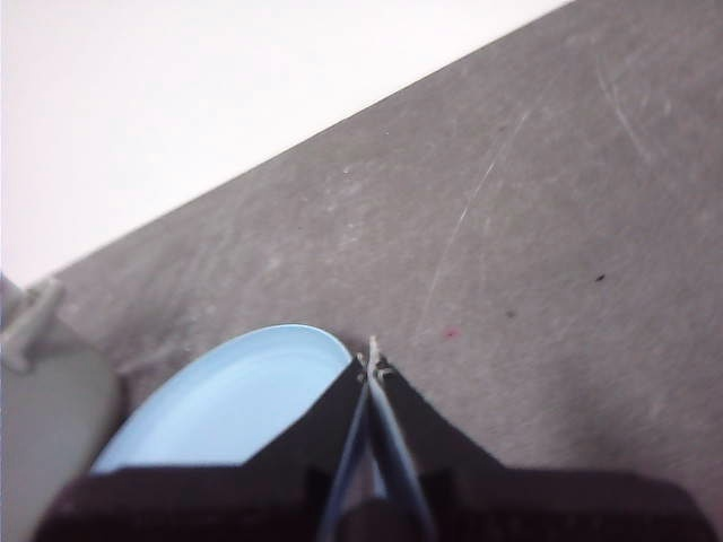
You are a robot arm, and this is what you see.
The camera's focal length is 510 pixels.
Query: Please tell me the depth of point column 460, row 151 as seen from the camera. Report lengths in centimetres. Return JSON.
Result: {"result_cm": 49}
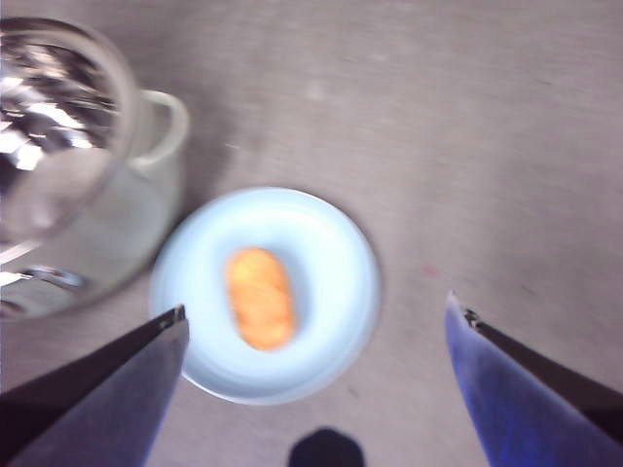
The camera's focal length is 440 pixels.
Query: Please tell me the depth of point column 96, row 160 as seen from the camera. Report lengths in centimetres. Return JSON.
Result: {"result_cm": 46}
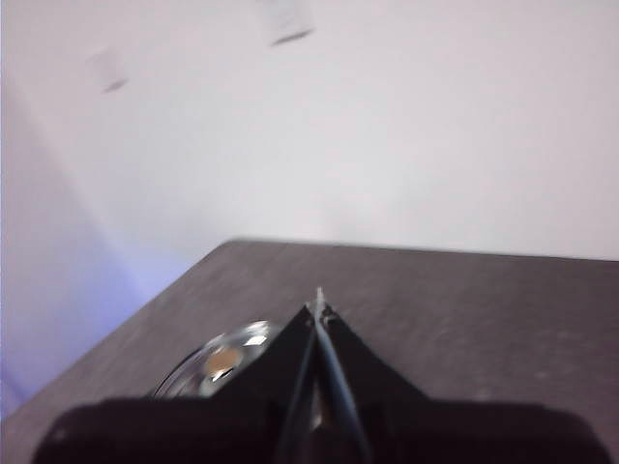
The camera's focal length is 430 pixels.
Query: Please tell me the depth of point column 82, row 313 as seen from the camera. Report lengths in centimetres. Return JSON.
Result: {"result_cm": 149}
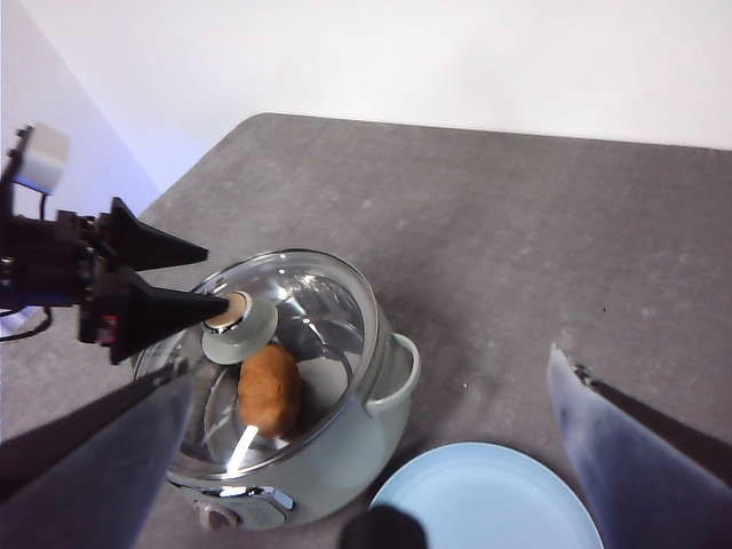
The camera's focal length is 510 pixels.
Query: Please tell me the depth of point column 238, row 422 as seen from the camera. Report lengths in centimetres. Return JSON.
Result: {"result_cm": 53}
